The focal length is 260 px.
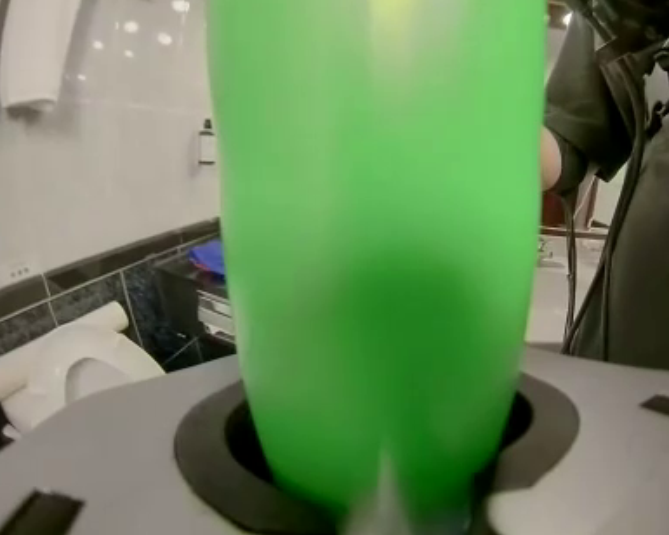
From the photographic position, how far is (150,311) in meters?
0.84

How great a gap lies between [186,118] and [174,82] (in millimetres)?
135

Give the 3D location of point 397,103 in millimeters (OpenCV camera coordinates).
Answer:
(10, -26, 35)

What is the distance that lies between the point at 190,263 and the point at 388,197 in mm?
962

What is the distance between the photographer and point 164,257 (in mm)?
859

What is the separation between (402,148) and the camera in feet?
0.12

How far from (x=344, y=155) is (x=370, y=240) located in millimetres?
15

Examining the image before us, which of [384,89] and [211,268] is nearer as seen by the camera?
[384,89]

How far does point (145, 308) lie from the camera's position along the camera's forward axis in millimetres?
820

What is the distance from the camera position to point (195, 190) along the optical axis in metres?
0.92

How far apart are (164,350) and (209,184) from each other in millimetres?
647

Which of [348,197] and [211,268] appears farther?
[211,268]

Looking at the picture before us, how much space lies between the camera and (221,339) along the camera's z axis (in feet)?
2.79

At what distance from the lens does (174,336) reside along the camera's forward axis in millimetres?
962

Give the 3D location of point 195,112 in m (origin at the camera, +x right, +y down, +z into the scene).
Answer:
(-0.533, -0.534, 0.802)

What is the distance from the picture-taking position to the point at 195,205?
94.2 centimetres

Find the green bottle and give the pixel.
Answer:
[374, 198]
